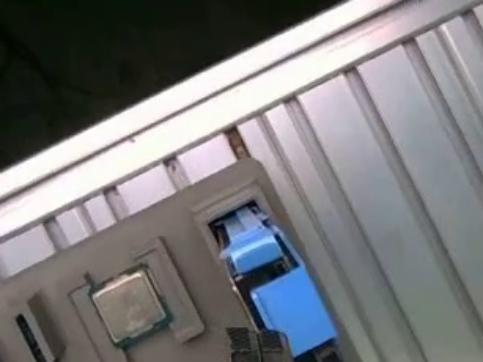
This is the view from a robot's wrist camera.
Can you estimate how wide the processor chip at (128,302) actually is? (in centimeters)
About 3.4 centimeters.
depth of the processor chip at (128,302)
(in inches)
About 13.7 inches.
